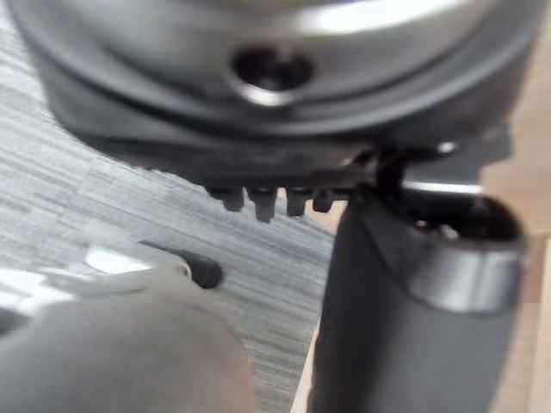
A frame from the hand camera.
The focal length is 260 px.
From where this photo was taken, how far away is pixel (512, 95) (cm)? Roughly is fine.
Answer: Maybe 6 cm.
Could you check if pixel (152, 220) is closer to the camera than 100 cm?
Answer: yes
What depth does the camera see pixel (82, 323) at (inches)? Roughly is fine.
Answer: Somewhere near 4 in.
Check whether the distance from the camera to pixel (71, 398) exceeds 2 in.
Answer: yes
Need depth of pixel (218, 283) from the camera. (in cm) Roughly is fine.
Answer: Its depth is about 53 cm.
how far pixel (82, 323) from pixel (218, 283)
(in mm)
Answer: Around 436 mm, point to point.
